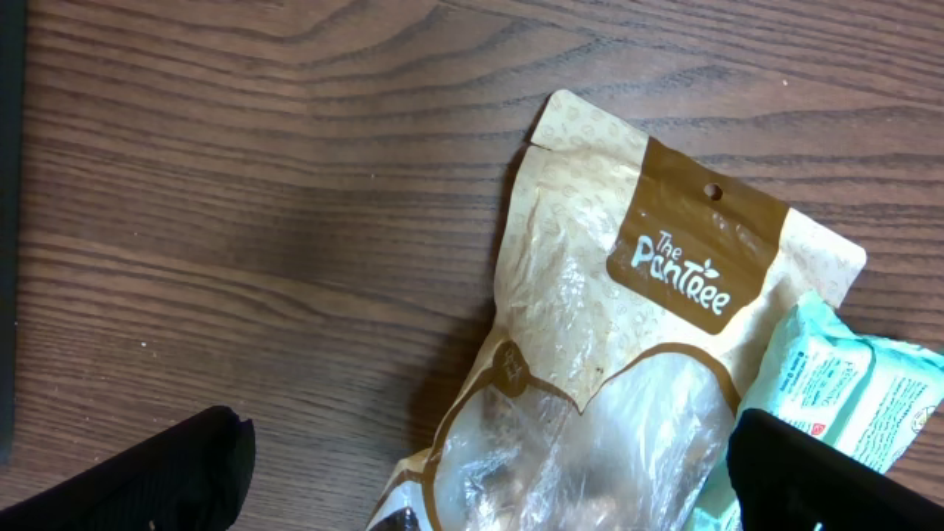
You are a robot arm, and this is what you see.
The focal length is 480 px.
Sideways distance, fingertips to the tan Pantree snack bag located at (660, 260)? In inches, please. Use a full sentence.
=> Taken left-right from the claw, the tan Pantree snack bag located at (660, 260) is located 2.8 inches to the right.
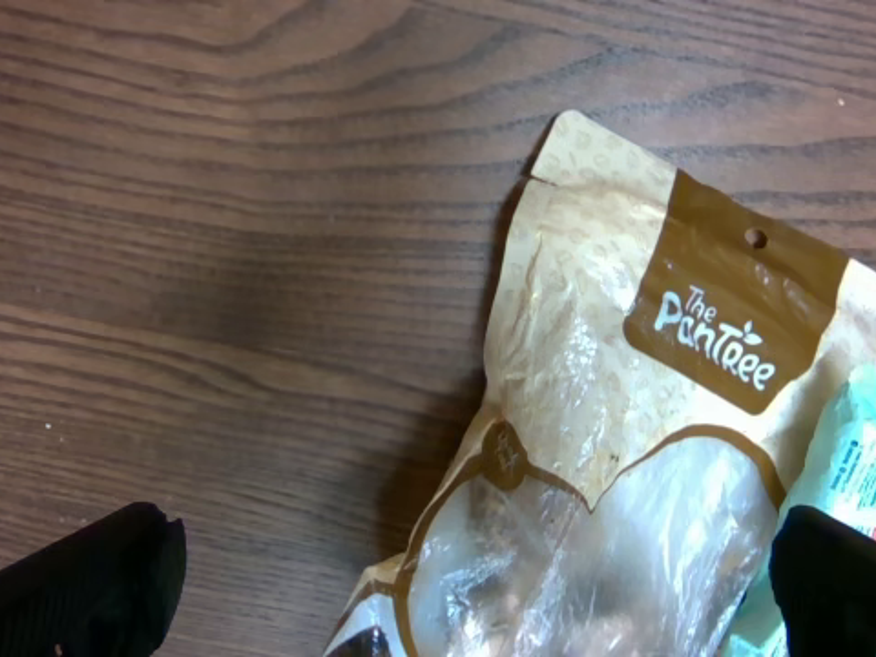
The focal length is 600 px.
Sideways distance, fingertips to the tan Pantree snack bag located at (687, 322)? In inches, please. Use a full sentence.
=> Taken left-right from the claw, the tan Pantree snack bag located at (687, 322) is located 2.8 inches to the right.
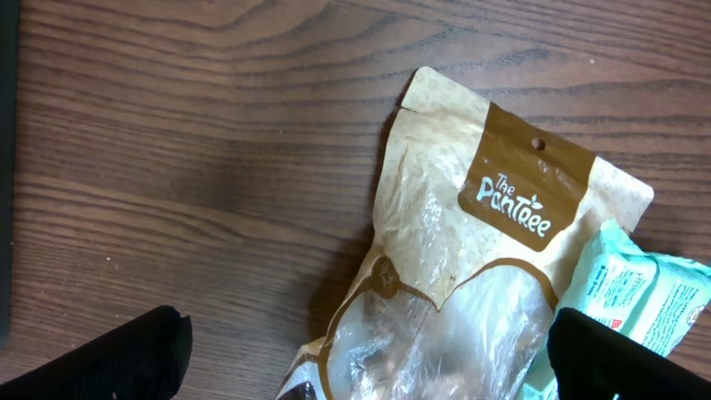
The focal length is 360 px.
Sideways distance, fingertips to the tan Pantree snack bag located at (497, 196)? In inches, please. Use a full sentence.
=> Taken left-right from the claw, the tan Pantree snack bag located at (497, 196) is located 2.8 inches to the right.
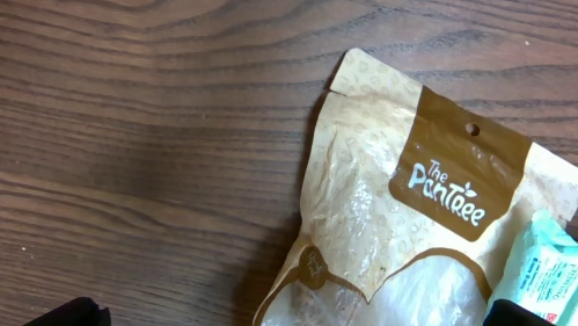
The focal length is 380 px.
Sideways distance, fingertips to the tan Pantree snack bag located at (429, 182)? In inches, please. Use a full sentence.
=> Taken left-right from the claw, the tan Pantree snack bag located at (429, 182) is located 2.8 inches to the right.
